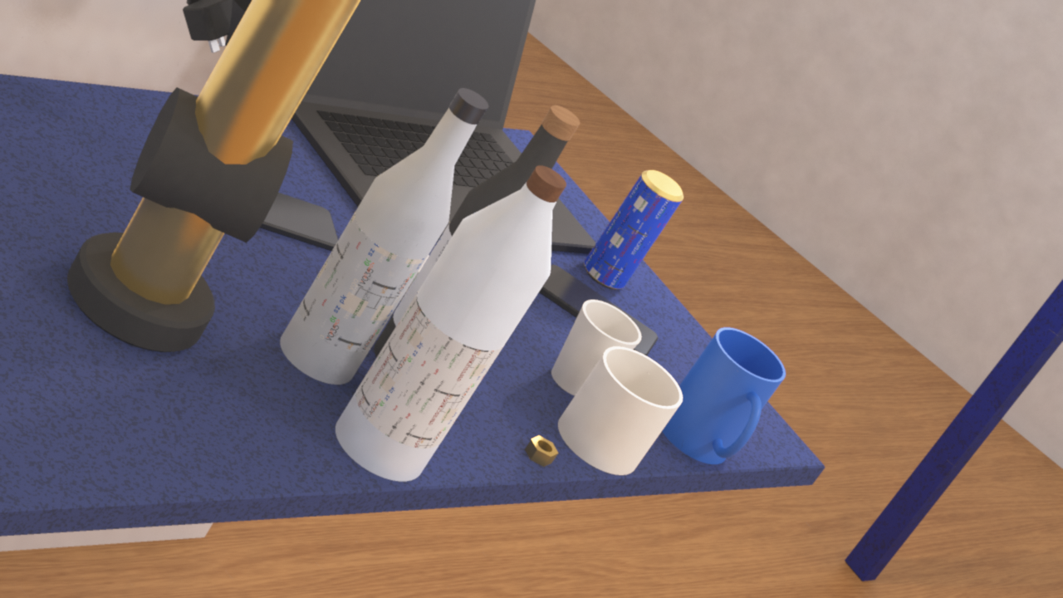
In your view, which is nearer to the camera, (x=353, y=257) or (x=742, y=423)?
(x=353, y=257)

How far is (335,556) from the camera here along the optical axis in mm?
3384

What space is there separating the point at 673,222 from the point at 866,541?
3.496ft

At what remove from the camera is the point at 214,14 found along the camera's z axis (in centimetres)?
233.3

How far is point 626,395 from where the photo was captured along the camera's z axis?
7.341 feet

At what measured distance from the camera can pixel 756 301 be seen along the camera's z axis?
4.86 meters

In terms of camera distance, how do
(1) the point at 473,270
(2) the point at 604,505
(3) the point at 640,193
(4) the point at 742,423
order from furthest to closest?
(2) the point at 604,505, (3) the point at 640,193, (4) the point at 742,423, (1) the point at 473,270

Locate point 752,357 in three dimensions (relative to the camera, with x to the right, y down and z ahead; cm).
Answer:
(22.8, 6.0, 242.1)

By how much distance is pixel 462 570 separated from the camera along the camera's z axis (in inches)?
138.71

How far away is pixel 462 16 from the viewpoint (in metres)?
2.67

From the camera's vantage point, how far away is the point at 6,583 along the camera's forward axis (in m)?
2.97

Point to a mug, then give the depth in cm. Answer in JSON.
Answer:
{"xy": [619, 410], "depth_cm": 224.5}

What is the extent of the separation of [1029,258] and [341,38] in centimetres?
269.8

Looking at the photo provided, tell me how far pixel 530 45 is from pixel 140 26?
9.432 feet

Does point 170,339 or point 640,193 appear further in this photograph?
point 640,193

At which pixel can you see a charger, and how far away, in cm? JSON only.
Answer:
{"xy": [209, 22], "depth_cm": 233.1}

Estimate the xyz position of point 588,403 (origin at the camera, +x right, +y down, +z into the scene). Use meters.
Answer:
(0.055, 0.100, 2.264)

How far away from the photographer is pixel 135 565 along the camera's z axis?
313.3cm

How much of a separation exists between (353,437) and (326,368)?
0.317 ft
